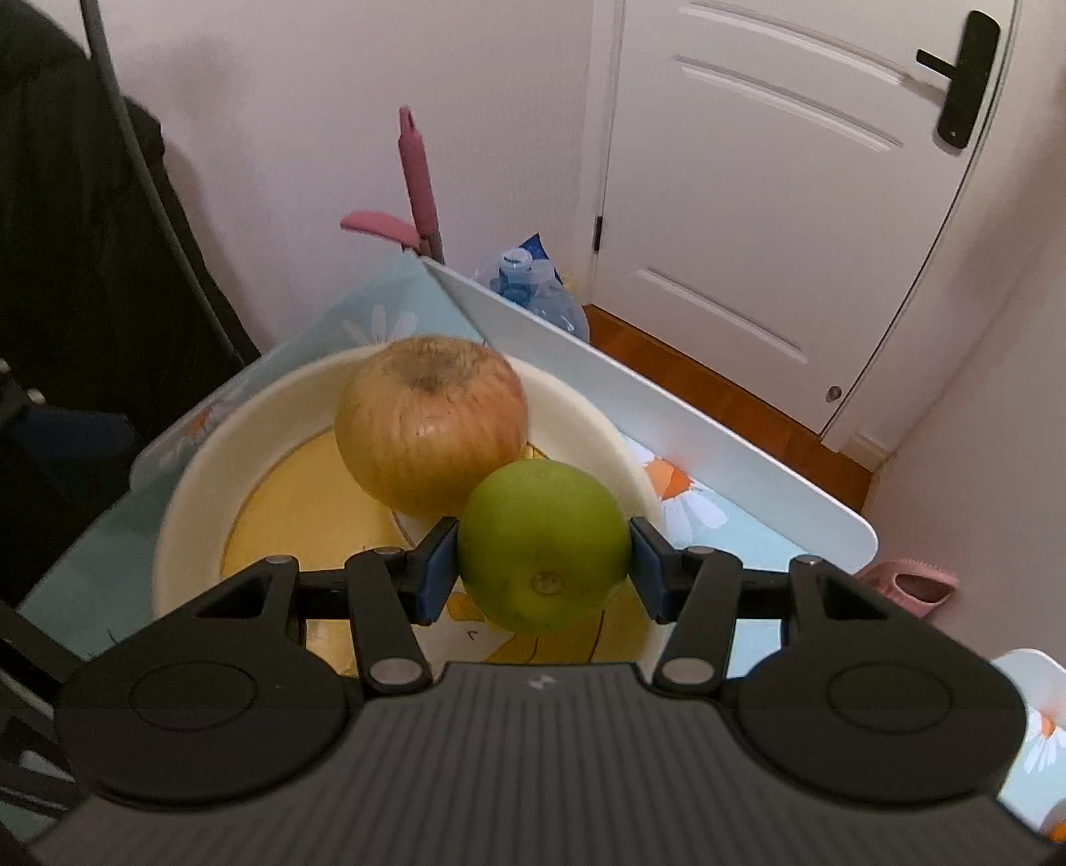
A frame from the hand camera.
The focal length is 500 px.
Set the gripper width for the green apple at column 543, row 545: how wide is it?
4.5 centimeters
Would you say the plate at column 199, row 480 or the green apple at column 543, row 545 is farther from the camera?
the plate
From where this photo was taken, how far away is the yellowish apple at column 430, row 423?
15.9 centimeters
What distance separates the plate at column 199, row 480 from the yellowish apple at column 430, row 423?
11.6 centimeters
